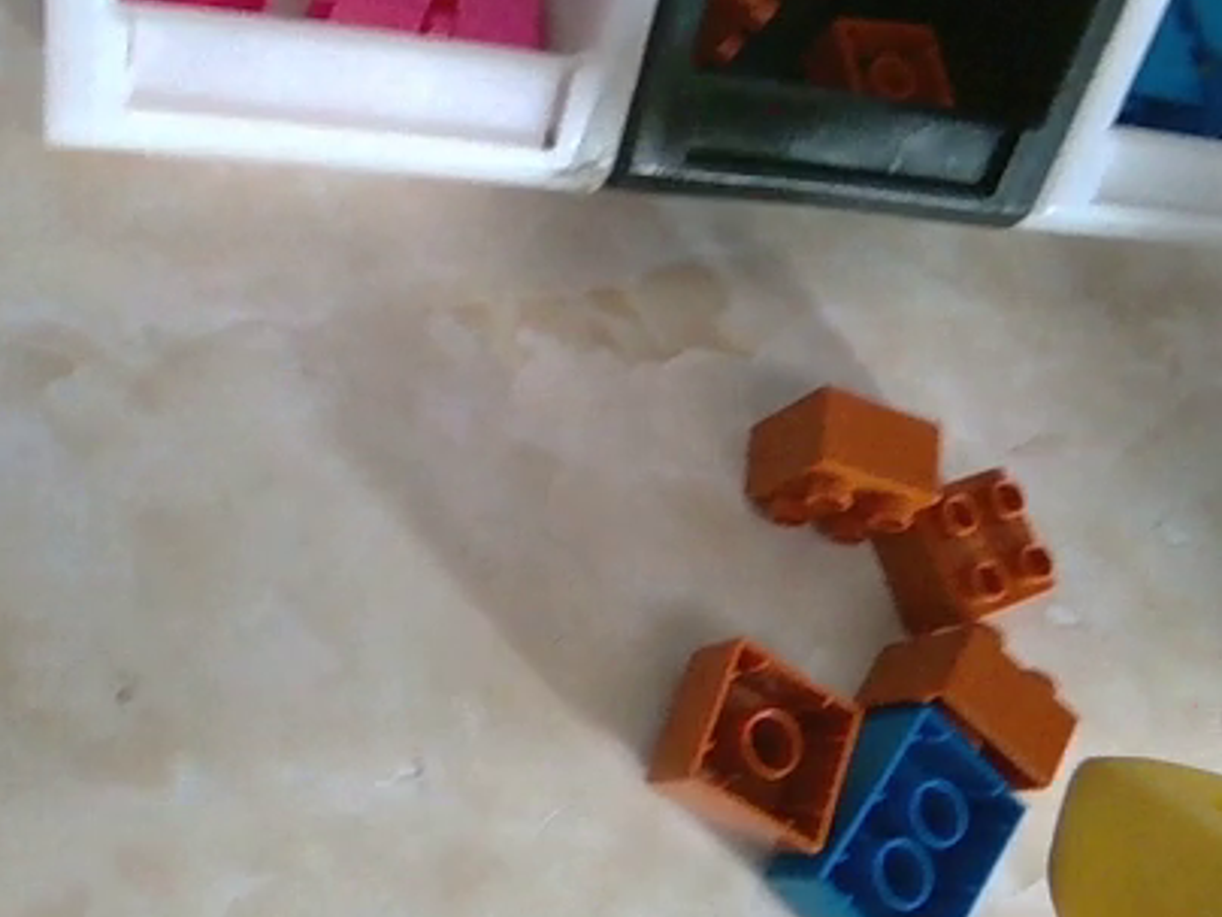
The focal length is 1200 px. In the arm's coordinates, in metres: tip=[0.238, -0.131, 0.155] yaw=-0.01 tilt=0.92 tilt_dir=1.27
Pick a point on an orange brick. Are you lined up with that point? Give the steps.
Orange brick: pixel (960, 670)
Where the gripper would land if lowered straight down: (181, 856)
Error right in the image ≈ 0.154 m
Error up in the image ≈ 0.039 m
Image right, in the arm's axes = (cos(yaw), sin(yaw)) = (cos(-0.01), sin(-0.01)) = (1.000, -0.010)
Image up, in the arm's axes = (-sin(yaw), cos(yaw)) = (0.010, 1.000)
Move = error right * image right + error up * image up = 0.154 * (1.000, -0.010) + 0.039 * (0.010, 1.000) = (0.154, 0.037) m
New position = tip + move = (0.238, -0.131) + (0.154, 0.037) = (0.392, -0.094) m
Distance to move = sqrt(0.154^2 + 0.037^2) = 0.158 m
Lined up (within 0.02 m)? 0.158 >= 0.02, so no
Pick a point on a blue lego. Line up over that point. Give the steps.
Blue lego: pixel (927, 815)
Where the gripper would land if lowered straight down: (181, 856)
Error right in the image ≈ 0.153 m
Error up in the image ≈ 0.011 m
Image right, in the arm's axes = (cos(yaw), sin(yaw)) = (cos(-0.01), sin(-0.01)) = (1.000, -0.010)
Image up, in the arm's axes = (-sin(yaw), cos(yaw)) = (0.010, 1.000)
Move = error right * image right + error up * image up = 0.153 * (1.000, -0.010) + 0.011 * (0.010, 1.000) = (0.153, 0.009) m
New position = tip + move = (0.238, -0.131) + (0.153, 0.009) = (0.391, -0.122) m
Distance to move = sqrt(0.153^2 + 0.009^2) = 0.153 m
Lined up before the move (within 0.02 m)? 0.153 >= 0.02, so no
